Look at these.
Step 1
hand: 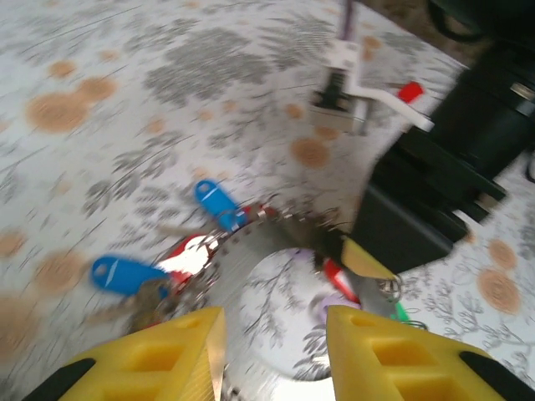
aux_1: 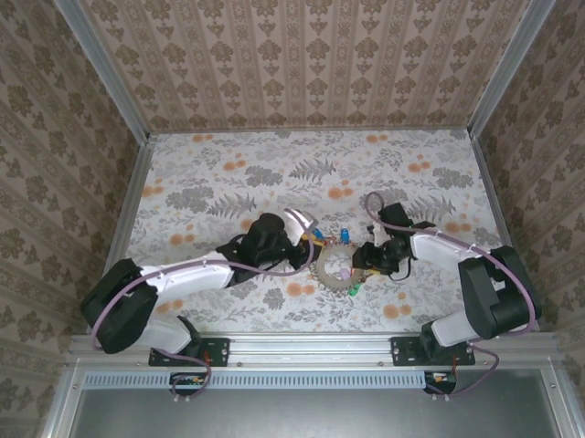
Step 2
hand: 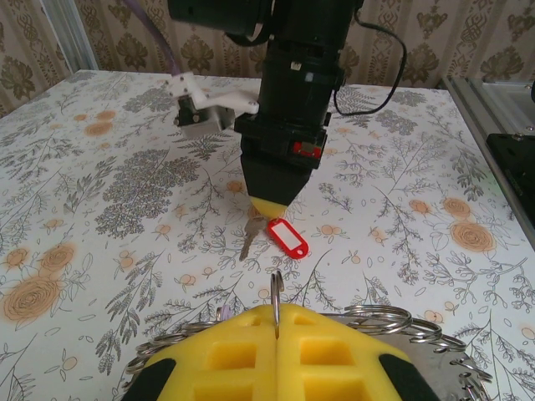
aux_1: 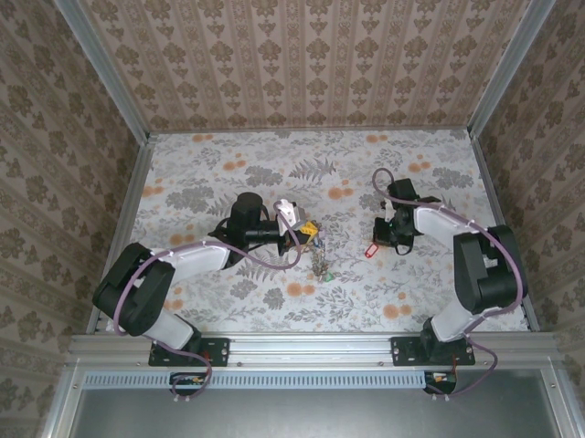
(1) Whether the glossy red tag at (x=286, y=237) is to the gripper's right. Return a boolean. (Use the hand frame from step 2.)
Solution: True
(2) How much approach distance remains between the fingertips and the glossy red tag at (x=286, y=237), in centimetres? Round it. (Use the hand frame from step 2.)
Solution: 19 cm.
